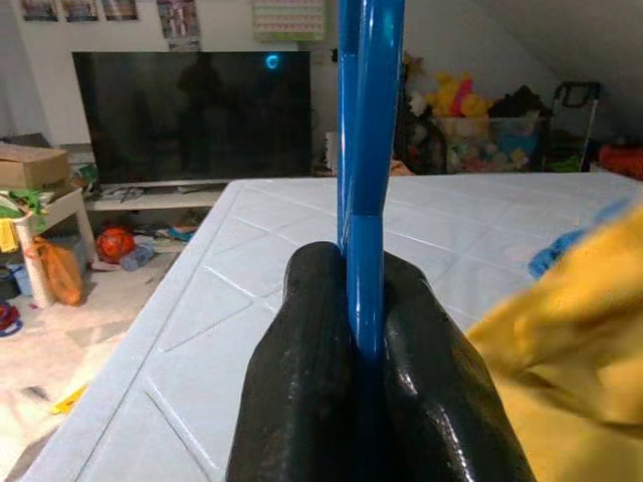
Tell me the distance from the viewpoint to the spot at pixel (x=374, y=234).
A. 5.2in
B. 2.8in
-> B.
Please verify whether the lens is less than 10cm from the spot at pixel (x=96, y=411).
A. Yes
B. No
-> B.
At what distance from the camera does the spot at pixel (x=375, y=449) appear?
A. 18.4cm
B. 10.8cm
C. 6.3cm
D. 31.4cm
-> C.
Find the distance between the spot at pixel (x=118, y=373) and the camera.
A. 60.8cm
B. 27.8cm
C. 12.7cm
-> B.
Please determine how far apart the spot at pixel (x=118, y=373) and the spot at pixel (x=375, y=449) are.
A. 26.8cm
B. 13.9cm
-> A.
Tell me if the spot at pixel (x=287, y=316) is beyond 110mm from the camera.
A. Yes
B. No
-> B.
